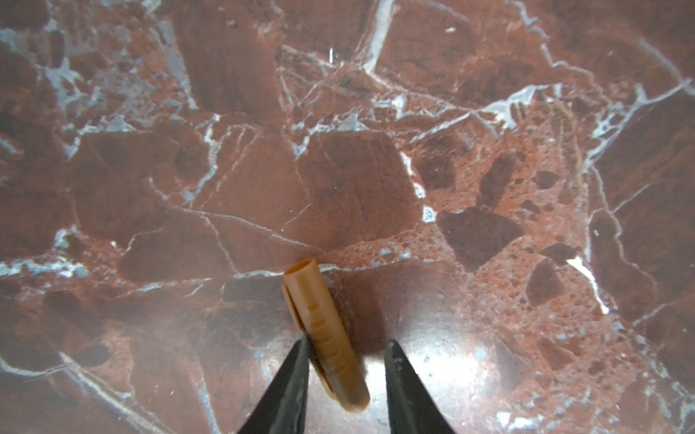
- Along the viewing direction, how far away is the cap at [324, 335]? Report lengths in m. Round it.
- 0.09 metres.
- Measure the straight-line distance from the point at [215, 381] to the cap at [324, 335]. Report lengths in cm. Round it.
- 6 centimetres.
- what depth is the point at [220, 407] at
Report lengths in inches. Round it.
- 4 inches.
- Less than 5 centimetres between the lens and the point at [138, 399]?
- No.
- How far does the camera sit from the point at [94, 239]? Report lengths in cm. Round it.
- 10 centimetres.
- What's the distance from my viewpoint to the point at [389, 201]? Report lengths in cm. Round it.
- 10 centimetres.
